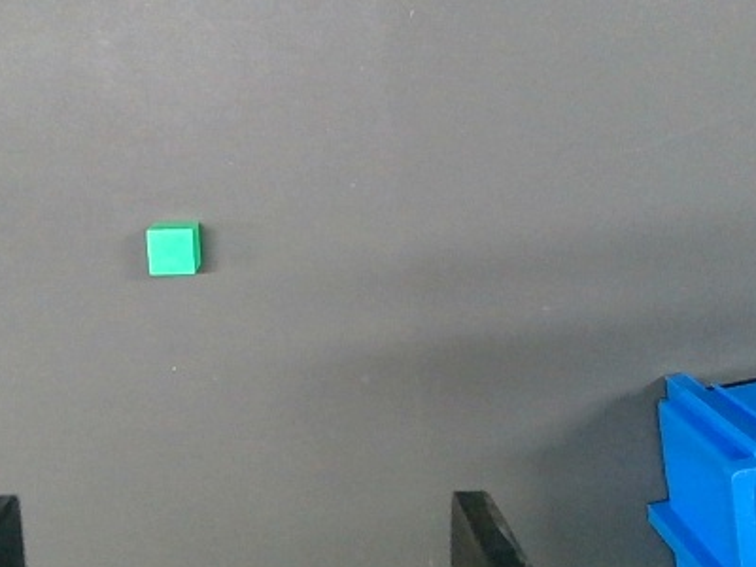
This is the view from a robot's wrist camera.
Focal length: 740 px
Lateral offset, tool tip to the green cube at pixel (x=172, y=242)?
0.077 m to the left.
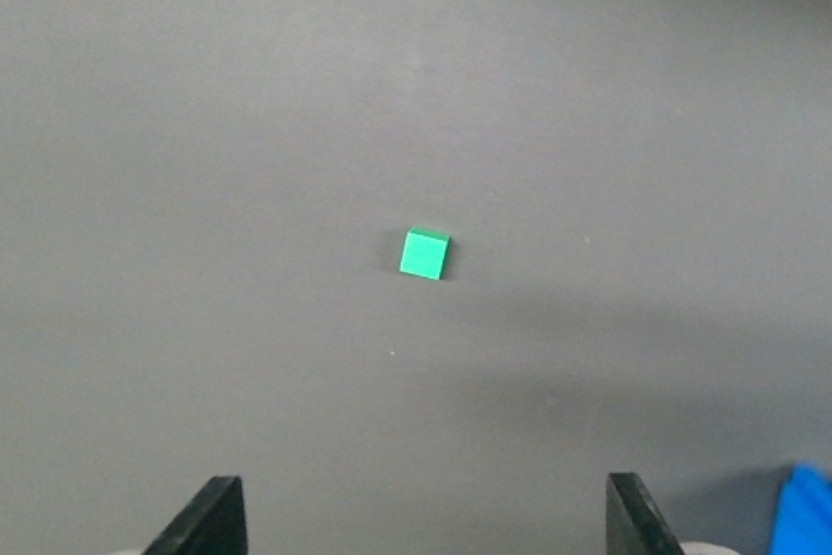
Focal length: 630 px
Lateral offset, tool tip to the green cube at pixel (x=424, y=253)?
0.028 m to the left.
